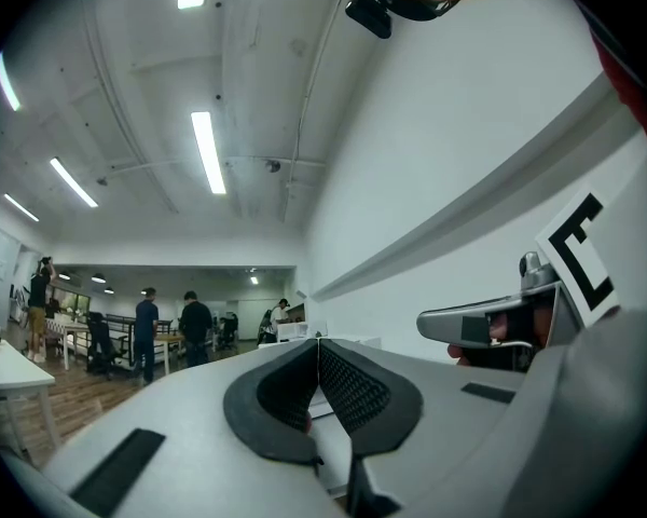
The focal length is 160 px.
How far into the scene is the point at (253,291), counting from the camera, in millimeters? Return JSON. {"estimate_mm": 4934}
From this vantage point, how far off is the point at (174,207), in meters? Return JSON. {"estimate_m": 2.584}
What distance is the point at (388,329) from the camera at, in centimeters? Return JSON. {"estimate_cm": 119.2}
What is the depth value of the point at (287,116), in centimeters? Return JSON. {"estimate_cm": 154.7}
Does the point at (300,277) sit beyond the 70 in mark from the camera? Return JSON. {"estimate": true}
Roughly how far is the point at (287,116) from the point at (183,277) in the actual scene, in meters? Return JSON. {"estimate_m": 5.811}
